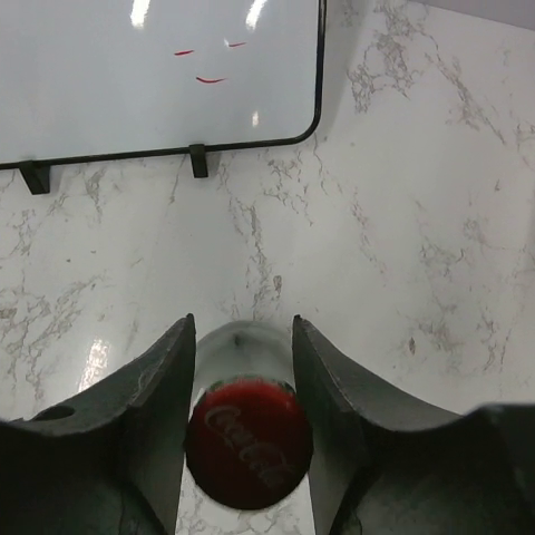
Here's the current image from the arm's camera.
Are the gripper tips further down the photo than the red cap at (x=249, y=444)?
No.

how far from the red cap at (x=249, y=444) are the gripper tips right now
0.058m.

